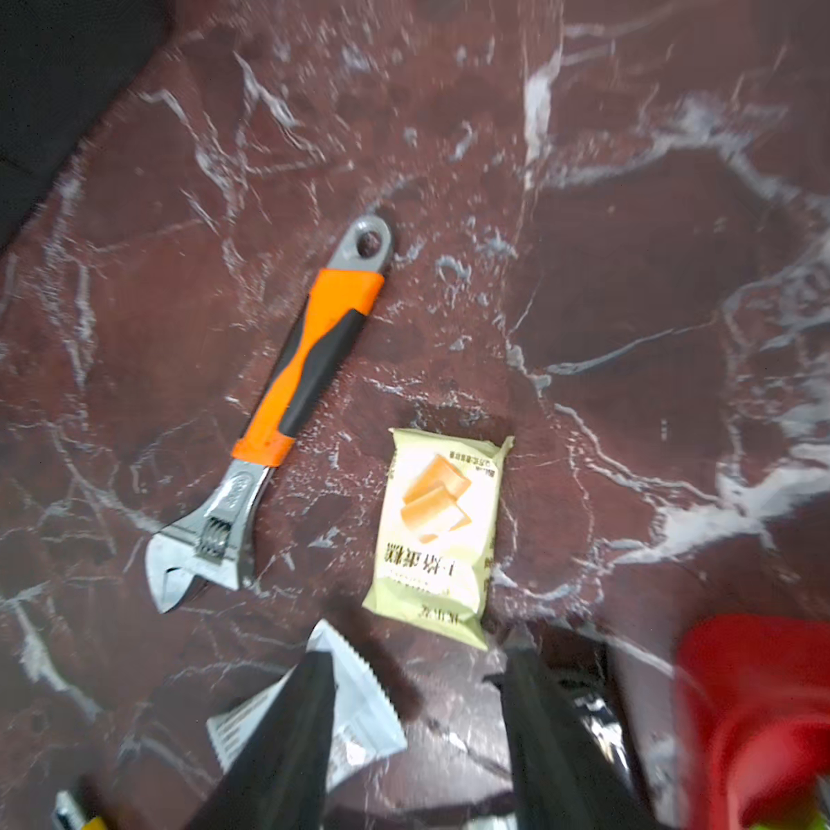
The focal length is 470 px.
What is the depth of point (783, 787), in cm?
15.3
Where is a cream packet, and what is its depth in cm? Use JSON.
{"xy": [444, 482], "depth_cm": 18.2}
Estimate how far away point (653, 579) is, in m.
0.17
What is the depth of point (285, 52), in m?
0.24
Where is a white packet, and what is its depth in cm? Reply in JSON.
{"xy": [366, 724], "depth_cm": 19.1}
